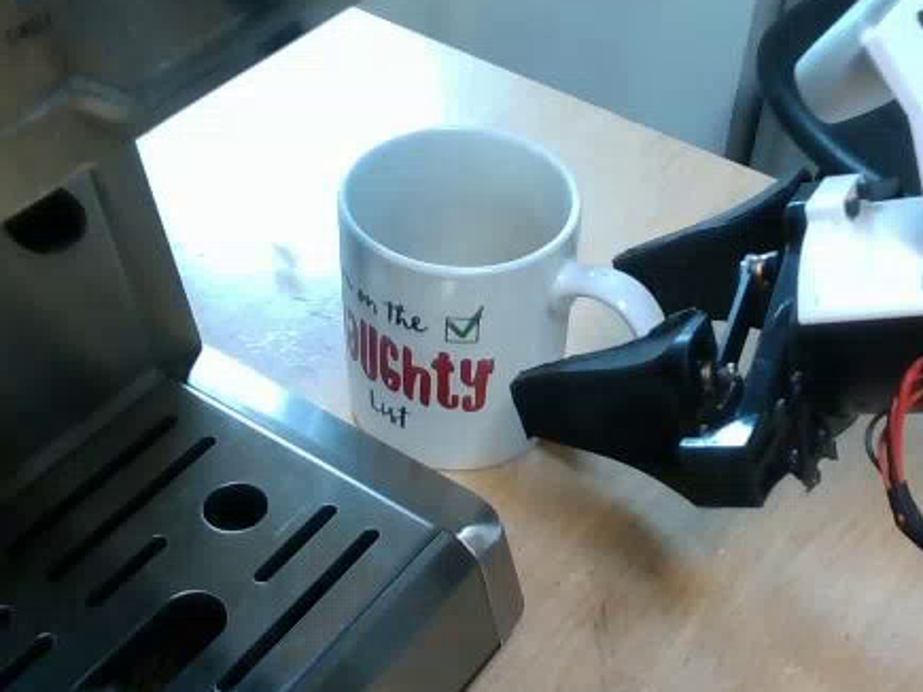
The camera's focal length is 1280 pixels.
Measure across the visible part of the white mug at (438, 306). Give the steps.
Real span ≈ 9.8 cm
Edges: (349, 364), (580, 214)
Span in the image = sqrt((580 - 349)^2 + (364 - 214)^2) = 275 px
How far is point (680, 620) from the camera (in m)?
0.429
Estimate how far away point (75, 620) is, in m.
0.346
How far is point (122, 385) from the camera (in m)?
0.400
